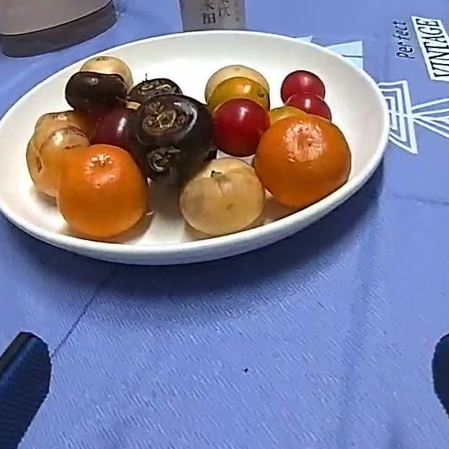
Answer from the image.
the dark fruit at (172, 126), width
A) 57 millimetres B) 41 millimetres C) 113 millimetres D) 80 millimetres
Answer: B)
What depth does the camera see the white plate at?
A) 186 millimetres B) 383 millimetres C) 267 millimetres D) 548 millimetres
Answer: B)
